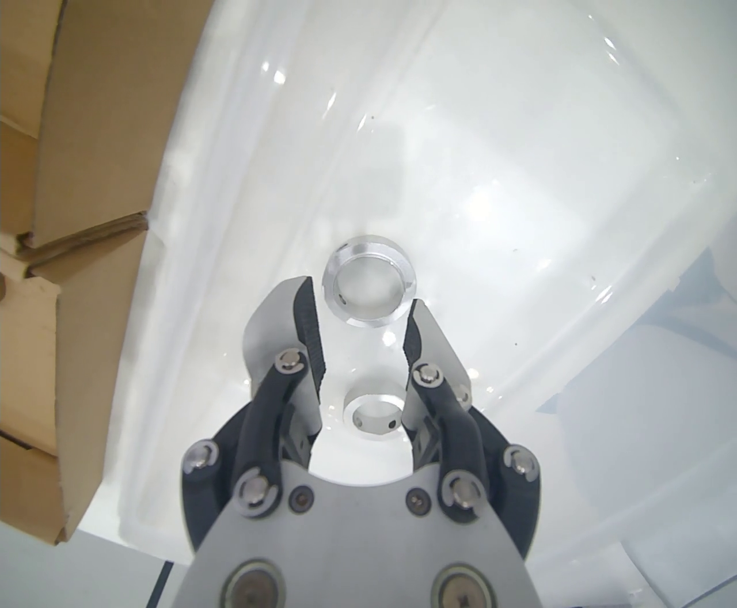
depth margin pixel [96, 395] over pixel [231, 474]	10.0 cm.
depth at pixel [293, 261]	15.0 cm.
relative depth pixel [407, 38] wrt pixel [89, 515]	-20.9 cm.
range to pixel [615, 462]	22.2 cm.
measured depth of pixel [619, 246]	14.3 cm.
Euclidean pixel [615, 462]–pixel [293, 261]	31.4 cm.
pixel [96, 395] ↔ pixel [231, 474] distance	17.1 cm.
